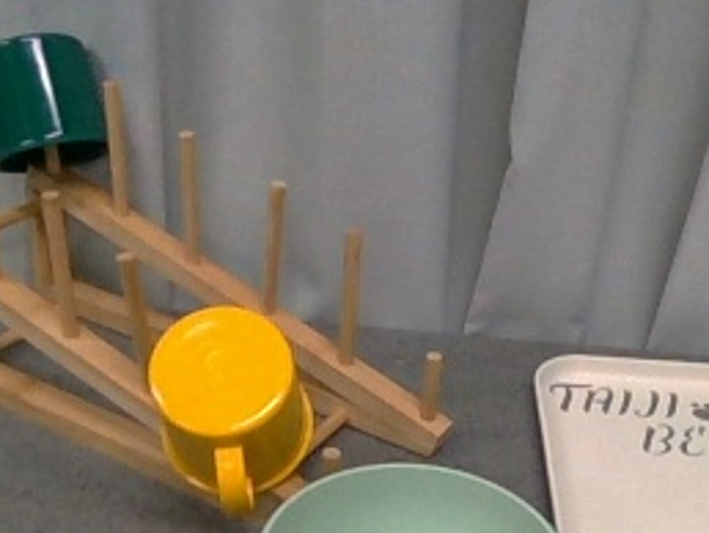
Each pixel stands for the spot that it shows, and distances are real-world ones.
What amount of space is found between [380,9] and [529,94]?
0.100 metres

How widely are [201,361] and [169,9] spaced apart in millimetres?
267

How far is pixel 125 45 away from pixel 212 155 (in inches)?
3.25

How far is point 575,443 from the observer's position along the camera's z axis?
0.639 metres

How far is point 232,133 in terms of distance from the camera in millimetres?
697

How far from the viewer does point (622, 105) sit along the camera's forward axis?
0.670 meters

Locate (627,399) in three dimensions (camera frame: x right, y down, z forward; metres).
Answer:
(0.174, 0.085, 0.688)

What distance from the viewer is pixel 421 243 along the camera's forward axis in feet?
2.351

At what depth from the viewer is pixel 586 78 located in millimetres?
660

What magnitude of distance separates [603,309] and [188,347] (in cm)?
34.1

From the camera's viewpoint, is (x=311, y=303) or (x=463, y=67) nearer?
(x=463, y=67)

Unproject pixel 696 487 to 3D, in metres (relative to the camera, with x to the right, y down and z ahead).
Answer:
(0.194, 0.125, 0.606)

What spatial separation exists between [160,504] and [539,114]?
31.8 centimetres

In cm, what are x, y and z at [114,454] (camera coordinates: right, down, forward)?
(-13.4, 10.5, 60.8)

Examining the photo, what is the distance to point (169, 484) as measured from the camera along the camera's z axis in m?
0.589

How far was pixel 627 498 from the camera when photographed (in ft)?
1.949

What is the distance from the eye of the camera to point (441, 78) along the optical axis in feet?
2.187

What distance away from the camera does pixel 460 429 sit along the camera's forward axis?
649 mm

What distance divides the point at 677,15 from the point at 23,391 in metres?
0.440
